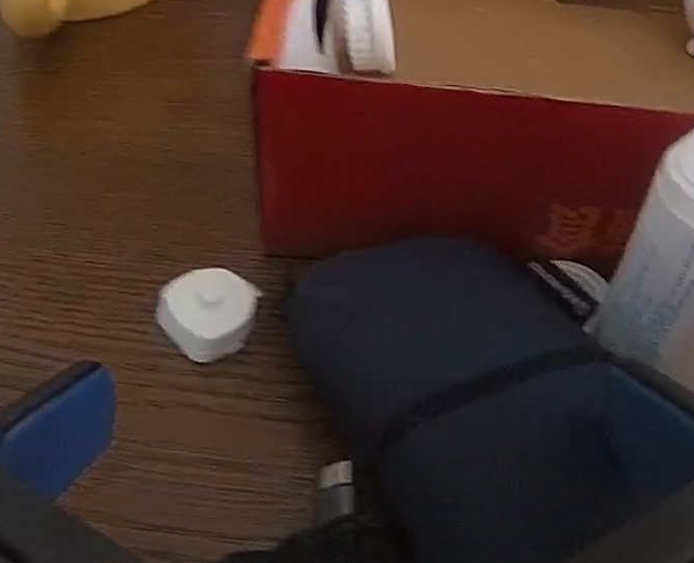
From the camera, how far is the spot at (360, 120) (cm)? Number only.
20.0
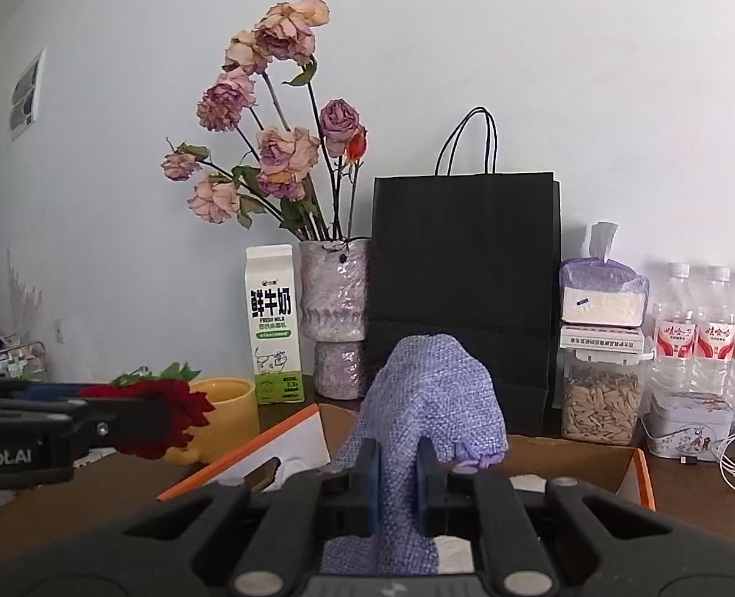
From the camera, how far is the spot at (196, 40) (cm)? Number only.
90.2
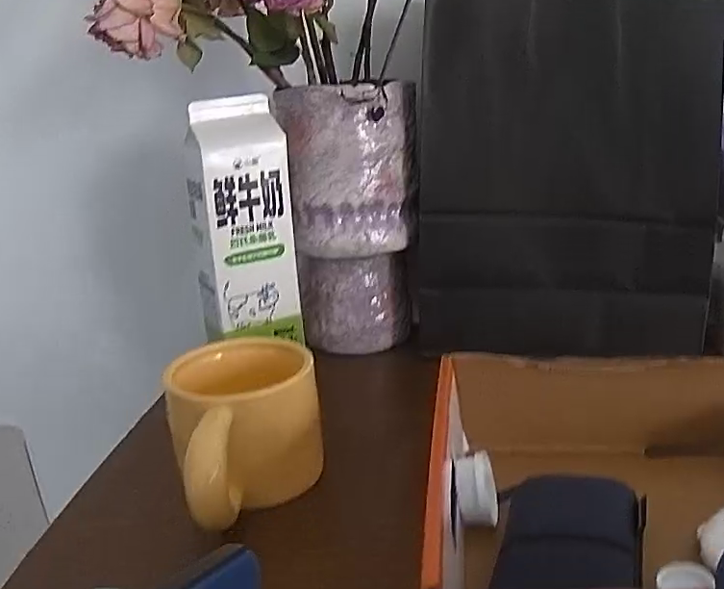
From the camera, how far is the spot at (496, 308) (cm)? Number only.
60.9
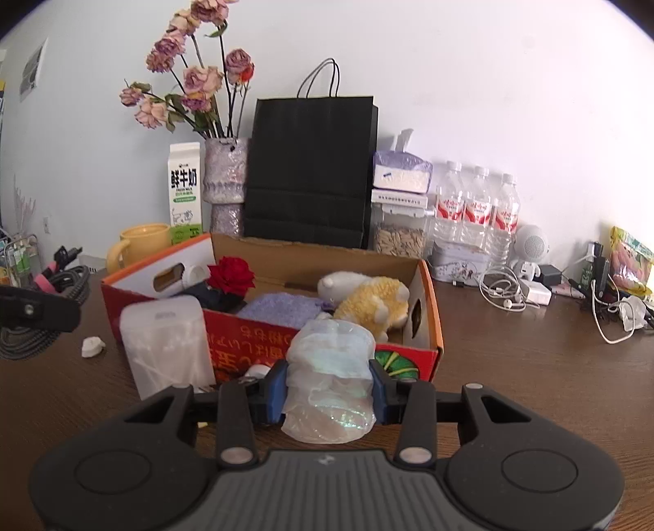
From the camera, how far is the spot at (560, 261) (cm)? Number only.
56.4
